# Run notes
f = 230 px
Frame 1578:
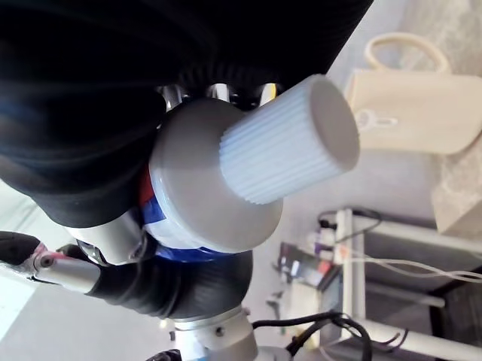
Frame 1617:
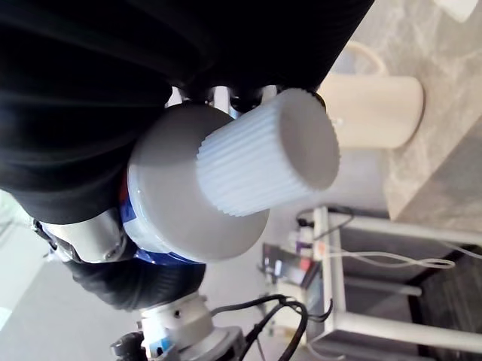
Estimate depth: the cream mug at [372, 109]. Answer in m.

It's roughly 0.228 meters from the lens.

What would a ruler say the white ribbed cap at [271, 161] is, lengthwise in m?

It's about 0.050 meters long.

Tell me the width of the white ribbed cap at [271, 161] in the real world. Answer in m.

Close to 0.032 meters.

